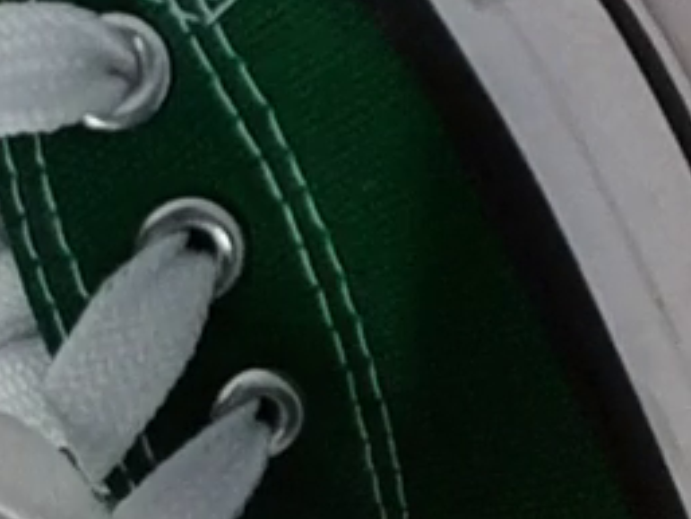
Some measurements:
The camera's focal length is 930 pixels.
depth of the spot at pixel column 170, row 281: 8.9 cm
the spot at pixel column 1, row 60 → the spot at pixel column 125, row 324 length: 2.8 cm
the spot at pixel column 447, row 168 camera range: 7.5 cm
distance between the spot at pixel column 496, row 178 and the spot at pixel column 447, row 168: 0.5 cm
